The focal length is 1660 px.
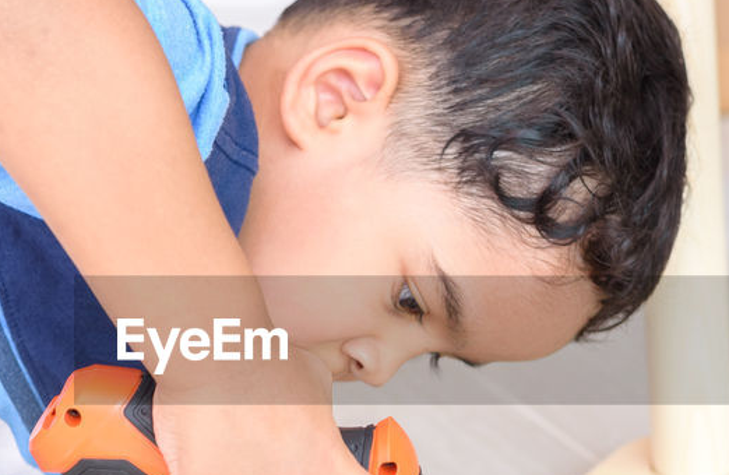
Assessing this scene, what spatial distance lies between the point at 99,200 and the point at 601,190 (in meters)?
0.28

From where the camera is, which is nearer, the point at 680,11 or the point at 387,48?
the point at 387,48

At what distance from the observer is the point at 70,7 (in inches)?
29.7

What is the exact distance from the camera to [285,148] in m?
0.89

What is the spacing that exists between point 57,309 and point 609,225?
1.03 ft

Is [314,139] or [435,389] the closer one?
[314,139]

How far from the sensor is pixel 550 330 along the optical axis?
91 cm

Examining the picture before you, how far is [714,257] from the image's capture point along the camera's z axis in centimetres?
110

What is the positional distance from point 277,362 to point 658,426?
0.50m

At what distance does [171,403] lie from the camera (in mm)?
756

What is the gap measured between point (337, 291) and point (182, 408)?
14 cm

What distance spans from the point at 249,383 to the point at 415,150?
0.18 metres

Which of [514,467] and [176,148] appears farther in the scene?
[514,467]

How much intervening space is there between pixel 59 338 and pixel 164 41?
0.21 metres

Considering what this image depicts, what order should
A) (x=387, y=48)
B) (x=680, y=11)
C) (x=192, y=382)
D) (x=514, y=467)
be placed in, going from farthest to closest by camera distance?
(x=514, y=467) → (x=680, y=11) → (x=387, y=48) → (x=192, y=382)

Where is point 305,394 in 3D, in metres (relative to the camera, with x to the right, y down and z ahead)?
(-0.03, 0.07, 0.76)

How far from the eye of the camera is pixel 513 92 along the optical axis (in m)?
0.86

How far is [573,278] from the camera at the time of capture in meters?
0.89

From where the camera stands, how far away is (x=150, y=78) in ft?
2.47

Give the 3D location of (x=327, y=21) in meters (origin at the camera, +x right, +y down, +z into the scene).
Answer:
(-0.02, -0.12, 0.94)

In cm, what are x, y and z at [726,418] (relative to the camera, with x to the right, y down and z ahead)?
(25, 13, 117)

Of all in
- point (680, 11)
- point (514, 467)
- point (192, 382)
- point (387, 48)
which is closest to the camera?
point (192, 382)

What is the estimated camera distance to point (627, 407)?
1.40 meters
